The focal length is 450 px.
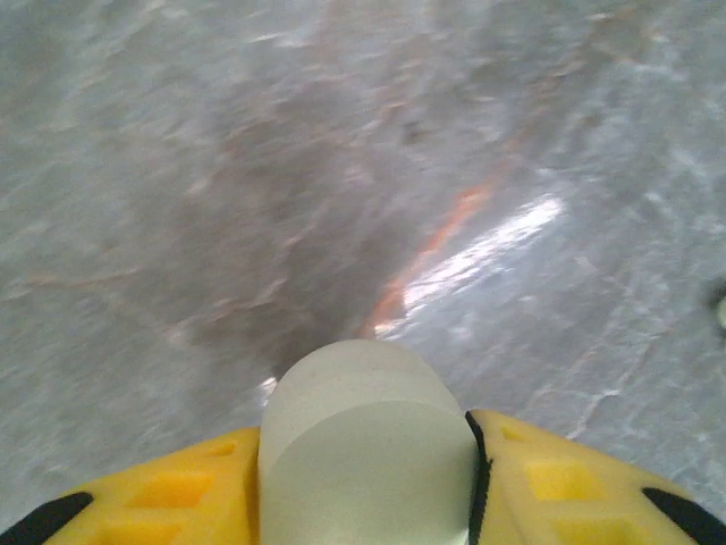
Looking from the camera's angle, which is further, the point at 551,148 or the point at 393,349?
the point at 551,148

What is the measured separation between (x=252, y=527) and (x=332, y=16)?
0.337ft

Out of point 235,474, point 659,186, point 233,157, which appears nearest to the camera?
point 235,474

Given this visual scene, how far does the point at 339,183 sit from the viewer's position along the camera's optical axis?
0.365 ft

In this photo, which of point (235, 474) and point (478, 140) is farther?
point (478, 140)

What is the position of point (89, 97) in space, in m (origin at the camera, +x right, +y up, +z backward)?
(-0.058, 0.038, -0.096)

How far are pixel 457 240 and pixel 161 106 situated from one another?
0.262ft

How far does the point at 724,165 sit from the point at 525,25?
75mm

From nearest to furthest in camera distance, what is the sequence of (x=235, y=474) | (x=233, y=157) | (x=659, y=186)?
1. (x=235, y=474)
2. (x=233, y=157)
3. (x=659, y=186)

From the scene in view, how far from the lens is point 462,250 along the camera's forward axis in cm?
12.3

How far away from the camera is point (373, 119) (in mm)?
108

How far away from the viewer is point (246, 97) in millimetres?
102

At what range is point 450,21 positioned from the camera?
0.342 feet

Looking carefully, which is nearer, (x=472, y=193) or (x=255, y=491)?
(x=255, y=491)

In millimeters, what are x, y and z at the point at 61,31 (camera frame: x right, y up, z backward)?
(-61, 50, -92)

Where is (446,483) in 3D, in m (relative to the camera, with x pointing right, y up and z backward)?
(0.015, -0.034, -0.073)

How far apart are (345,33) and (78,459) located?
131 millimetres

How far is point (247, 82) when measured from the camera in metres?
0.101

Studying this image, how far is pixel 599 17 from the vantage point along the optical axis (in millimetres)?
110

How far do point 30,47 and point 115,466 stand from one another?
0.106m

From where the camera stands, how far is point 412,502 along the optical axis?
7.2 cm

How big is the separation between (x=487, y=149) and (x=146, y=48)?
3.27 inches

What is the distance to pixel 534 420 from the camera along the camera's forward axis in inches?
5.74
